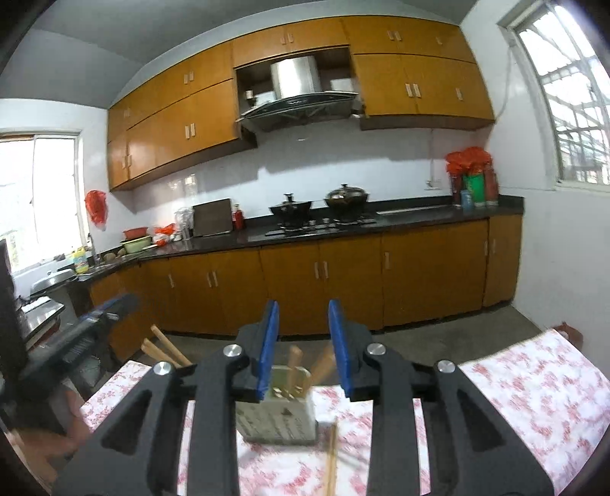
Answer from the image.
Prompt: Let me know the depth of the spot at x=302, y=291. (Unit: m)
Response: The depth is 1.464 m.

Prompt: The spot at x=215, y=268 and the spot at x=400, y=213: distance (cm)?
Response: The distance is about 137.6 cm.

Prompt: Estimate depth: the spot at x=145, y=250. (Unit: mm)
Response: 1809 mm, roughly.

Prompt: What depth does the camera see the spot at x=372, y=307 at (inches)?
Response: 56.4 in.

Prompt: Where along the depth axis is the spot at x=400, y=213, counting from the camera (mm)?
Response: It's 1630 mm away.

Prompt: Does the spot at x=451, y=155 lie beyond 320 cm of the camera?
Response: no

